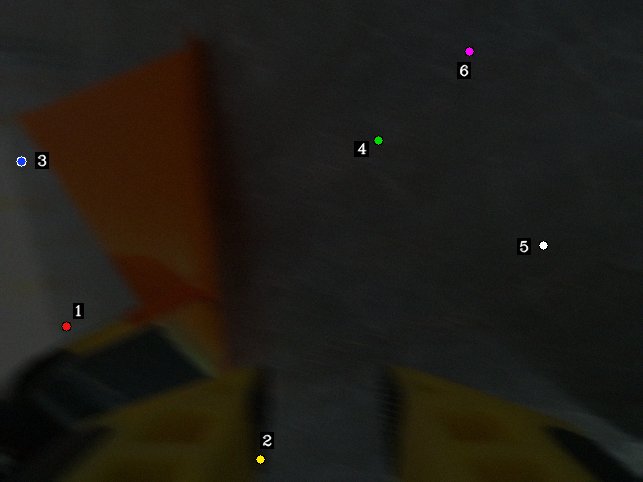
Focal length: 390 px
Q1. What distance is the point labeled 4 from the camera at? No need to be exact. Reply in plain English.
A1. Around 5 in.

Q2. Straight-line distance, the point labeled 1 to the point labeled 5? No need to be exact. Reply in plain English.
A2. About 24 in apart.

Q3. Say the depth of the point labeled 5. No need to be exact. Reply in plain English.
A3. Roughly 4 in.

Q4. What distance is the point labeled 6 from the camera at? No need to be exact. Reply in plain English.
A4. It's about 4 in away.

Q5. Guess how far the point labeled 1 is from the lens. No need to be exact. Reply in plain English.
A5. I'd estimate 21 in.

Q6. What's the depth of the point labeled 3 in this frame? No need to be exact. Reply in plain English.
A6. 21 in, roughly.

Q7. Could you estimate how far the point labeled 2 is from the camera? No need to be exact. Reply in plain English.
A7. 4 in or so.

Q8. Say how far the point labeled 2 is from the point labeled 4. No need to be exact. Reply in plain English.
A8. It comes to 4 in.

